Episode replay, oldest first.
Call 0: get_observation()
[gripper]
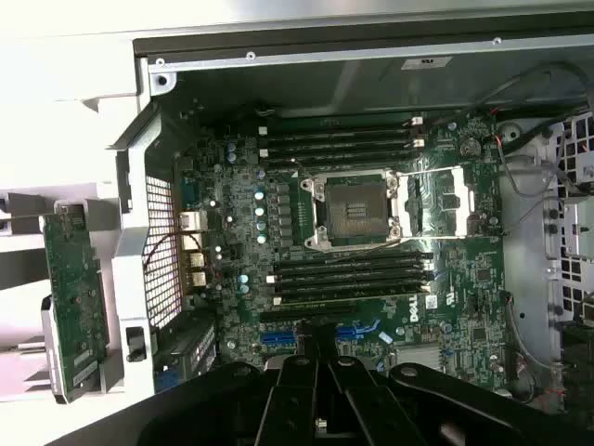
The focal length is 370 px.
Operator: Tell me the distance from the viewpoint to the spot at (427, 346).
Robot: 13.9 inches from the camera.
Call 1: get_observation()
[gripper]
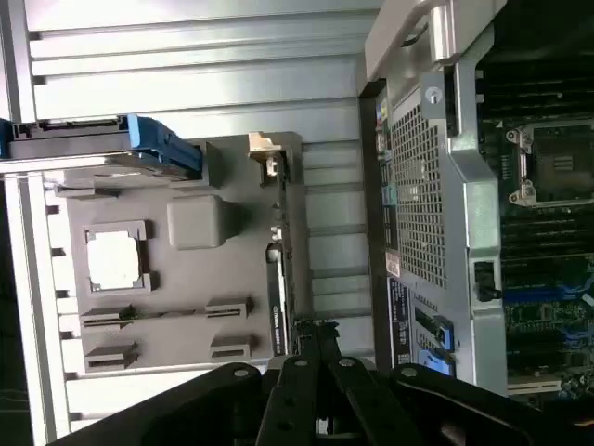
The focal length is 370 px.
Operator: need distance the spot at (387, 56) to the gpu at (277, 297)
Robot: Close to 7.1 inches.
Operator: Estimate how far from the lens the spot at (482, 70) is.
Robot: I'd say 12.4 inches.
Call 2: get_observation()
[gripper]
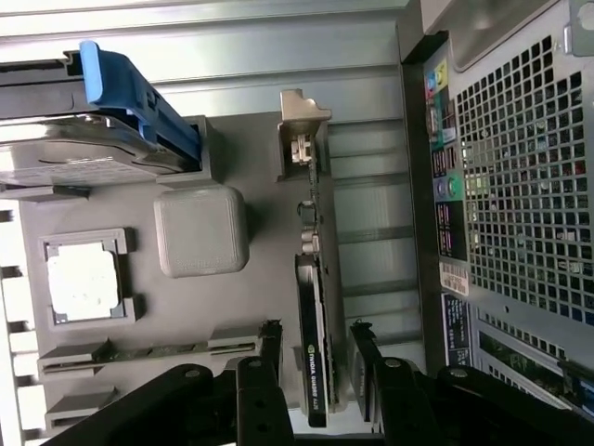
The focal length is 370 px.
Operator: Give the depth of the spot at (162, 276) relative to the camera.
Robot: Estimated at 10.1 inches.
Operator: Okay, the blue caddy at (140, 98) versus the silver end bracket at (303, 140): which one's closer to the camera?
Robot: The blue caddy is nearer the lens.
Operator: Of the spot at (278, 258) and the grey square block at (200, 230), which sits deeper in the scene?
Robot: Farther: the spot at (278, 258)
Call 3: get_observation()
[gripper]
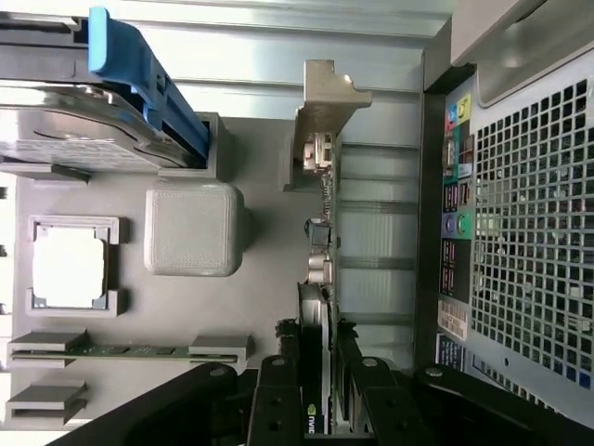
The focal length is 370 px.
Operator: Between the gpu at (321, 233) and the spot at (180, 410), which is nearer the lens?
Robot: I'd say the spot at (180, 410).
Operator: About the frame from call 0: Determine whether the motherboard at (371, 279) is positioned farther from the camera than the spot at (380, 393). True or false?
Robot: True.
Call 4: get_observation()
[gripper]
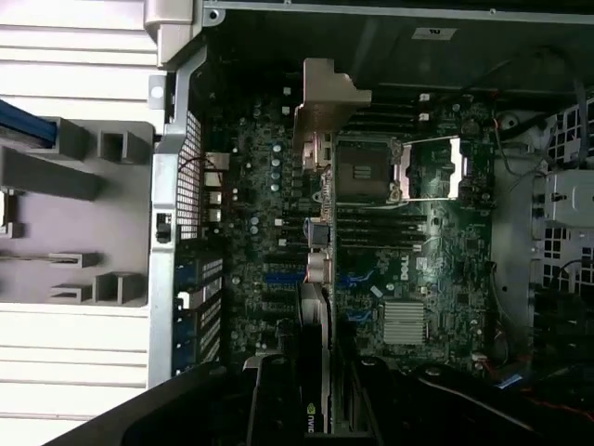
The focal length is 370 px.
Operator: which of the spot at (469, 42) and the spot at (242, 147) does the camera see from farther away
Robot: The spot at (242, 147), it's more distant.
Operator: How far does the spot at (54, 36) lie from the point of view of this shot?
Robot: It's 16.2 inches away.
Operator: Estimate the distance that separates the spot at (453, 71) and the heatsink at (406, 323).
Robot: approx 10.0 inches
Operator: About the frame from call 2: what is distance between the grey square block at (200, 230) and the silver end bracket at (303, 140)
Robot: Roughly 3.2 inches in a straight line.
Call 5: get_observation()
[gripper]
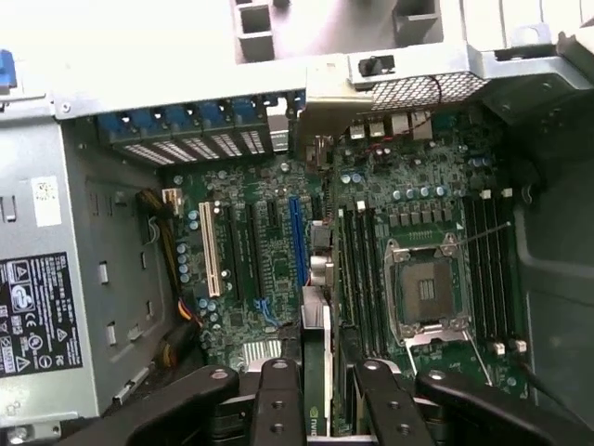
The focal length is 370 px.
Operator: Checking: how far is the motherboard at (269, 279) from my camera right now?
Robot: Roughly 13.5 inches.
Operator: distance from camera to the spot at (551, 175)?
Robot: I'd estimate 11.6 inches.
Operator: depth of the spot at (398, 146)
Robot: About 13.5 inches from the camera.
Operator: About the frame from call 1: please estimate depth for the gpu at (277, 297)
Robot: It's roughly 10.4 inches from the lens.
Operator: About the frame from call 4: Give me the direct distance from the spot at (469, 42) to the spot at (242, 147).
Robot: Approximately 9.0 inches.
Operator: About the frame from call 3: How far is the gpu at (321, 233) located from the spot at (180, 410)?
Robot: 3.5 inches
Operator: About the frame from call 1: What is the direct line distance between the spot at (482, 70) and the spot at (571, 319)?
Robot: approx 9.4 inches
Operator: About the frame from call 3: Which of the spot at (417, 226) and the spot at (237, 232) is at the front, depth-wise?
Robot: It looks like the spot at (237, 232) is nearer.
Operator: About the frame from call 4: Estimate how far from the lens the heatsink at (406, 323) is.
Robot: The camera is 15.1 inches from the heatsink at (406, 323).
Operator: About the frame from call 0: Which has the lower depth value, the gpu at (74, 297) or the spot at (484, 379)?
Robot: That would be the gpu at (74, 297).
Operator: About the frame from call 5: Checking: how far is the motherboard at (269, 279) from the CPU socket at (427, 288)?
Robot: approx 5.9 inches
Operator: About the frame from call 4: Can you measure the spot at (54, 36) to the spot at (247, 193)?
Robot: Around 11.5 inches.
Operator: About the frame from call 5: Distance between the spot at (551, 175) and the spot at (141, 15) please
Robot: About 15.8 inches apart.
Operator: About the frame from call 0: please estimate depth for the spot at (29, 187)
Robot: It's roughly 14.0 inches from the lens.
